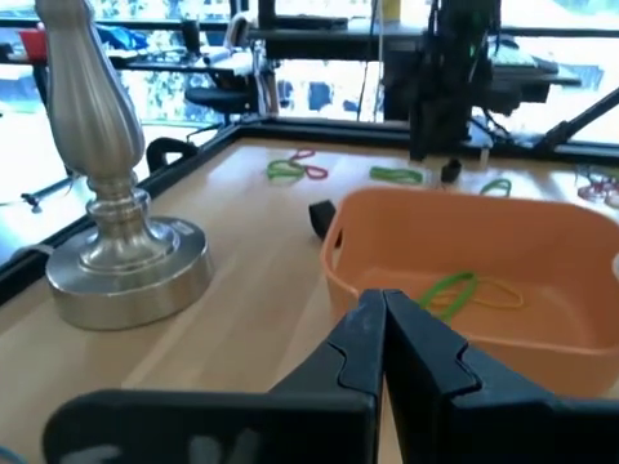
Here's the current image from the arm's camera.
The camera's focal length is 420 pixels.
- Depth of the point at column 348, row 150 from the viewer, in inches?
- Somewhere near 27 in.
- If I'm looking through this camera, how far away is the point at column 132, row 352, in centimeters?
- It's roughly 30 cm from the lens.
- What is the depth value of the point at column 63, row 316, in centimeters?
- I'd estimate 33 cm.
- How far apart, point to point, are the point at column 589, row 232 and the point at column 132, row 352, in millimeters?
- About 347 mm apart.
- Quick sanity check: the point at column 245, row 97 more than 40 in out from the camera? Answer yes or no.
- yes
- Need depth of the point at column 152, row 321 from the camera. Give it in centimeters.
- It's roughly 33 cm from the lens.
